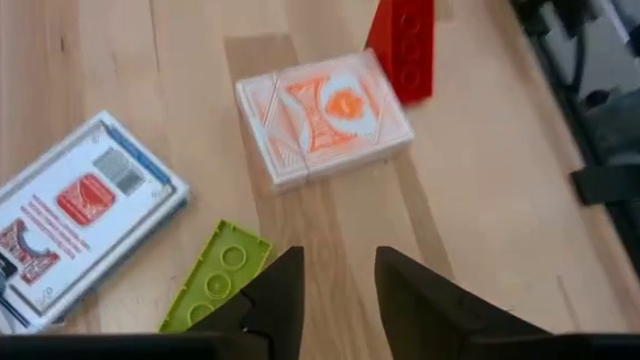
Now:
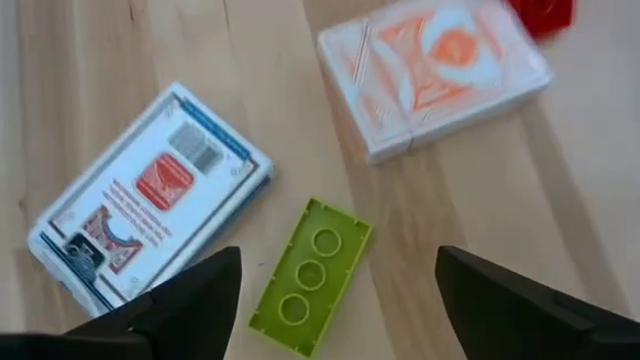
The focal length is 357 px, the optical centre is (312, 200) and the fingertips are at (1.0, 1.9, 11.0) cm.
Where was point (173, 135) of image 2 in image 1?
[97, 158]
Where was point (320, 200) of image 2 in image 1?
[230, 222]
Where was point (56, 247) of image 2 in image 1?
out of view
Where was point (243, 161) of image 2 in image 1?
[163, 185]
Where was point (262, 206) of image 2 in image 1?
[178, 225]
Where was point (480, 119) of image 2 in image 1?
[361, 162]
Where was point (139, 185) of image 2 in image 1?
[60, 201]
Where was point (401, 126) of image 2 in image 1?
[300, 163]
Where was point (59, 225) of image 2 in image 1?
out of view
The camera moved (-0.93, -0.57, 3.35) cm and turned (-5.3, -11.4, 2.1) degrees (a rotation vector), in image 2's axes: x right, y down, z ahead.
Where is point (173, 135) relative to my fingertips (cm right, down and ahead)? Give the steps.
Match in image 1: (97, 158)
Lens distortion: small
With the camera's turn undone = (97, 158) rotated by (5.3, 11.4, -2.1) degrees = (181, 136)
Parallax in x = 181 - 173 = 8 px, too small to triangulate
Depth ≈ 16.7 cm
Right of the camera = (x - centre x) × depth / focal length = (173 - 312) × 16.7 / 357 = -6.5 cm
Down from the camera = (y - centre y) × depth / focal length = (135 - 200) × 16.7 / 357 = -3.0 cm
Offset = (right, down, depth) - fingertips = (-6.5, -3.0, 16.7) - (1.0, 1.9, 11.0) = (-7.5, -4.9, 5.7) cm
Would closing now pinch that exact spot? no
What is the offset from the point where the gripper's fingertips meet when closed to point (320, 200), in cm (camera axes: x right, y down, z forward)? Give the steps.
Match in image 1: (230, 222)
Lens distortion: small
With the camera's turn undone = (230, 222) rotated by (5.3, 11.4, -2.1) degrees = (303, 190)
Parallax in x = 303 - 320 = -17 px
Pixels from centre = 303 - 312 = -9 px
Depth = (focal length × move right - pixels from centre × move ahead) / parallax = (357 × (-0.93) - (-9) × 3.35) / (-17) = (-332.01 - (-30.15)) / (-17) = -301.86 / (-17) = 17.8 cm
Right of the camera = (x - centre x) × depth / focal length = (320 - 312) × 17.8 / 357 = 0.4 cm
Down from the camera = (y - centre y) × depth / focal length = (200 - 200) × 17.8 / 357 = 0.0 cm
Offset = (right, down, depth) - fingertips = (0.4, 0.0, 17.8) - (1.0, 1.9, 11.0) = (-0.6, -1.9, 6.8) cm
Would closing now pinch that exact spot? no
